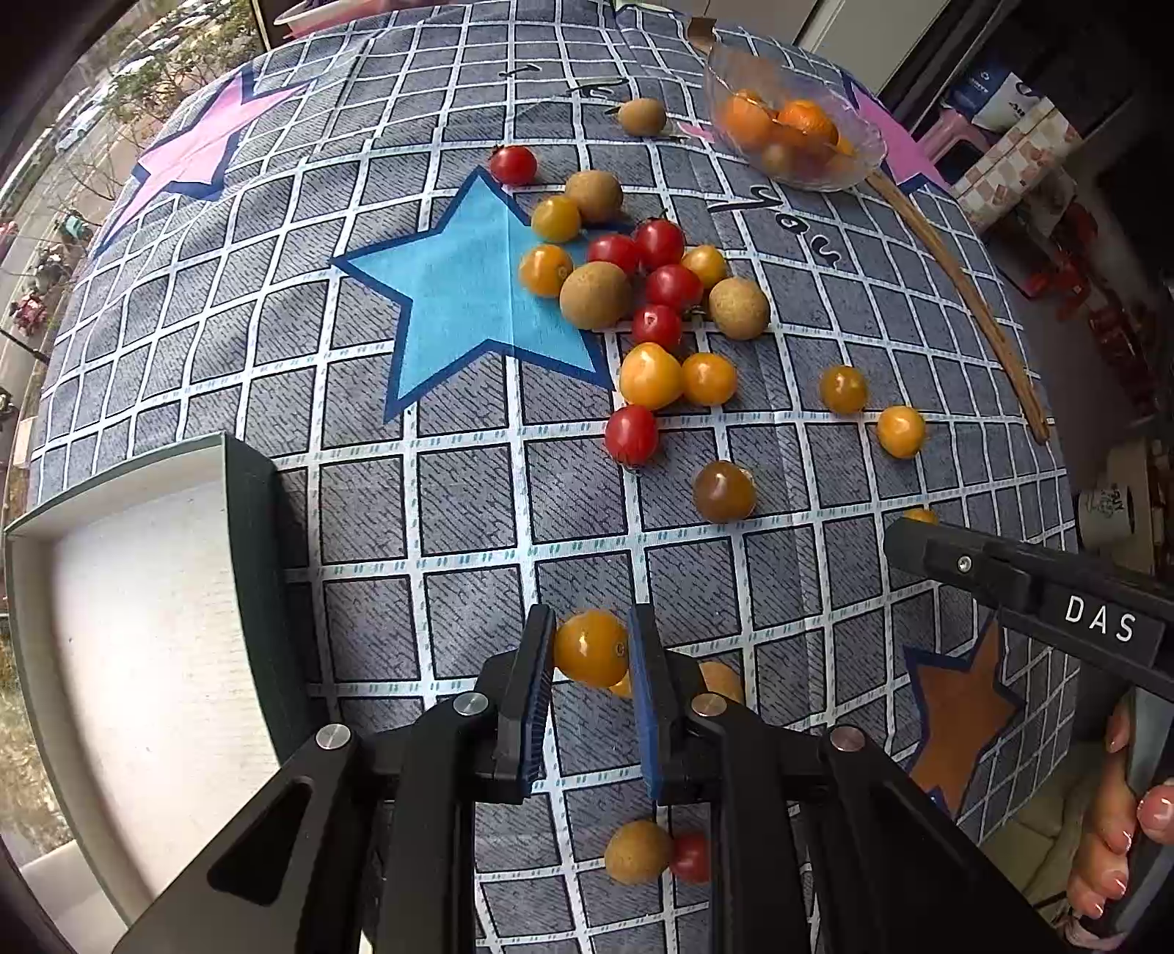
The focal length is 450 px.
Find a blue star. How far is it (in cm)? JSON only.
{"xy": [450, 276], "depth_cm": 17.1}
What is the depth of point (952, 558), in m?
0.117
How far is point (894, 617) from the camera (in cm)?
17.6
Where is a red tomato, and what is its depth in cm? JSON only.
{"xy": [629, 435], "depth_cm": 15.4}
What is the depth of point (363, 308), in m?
0.163
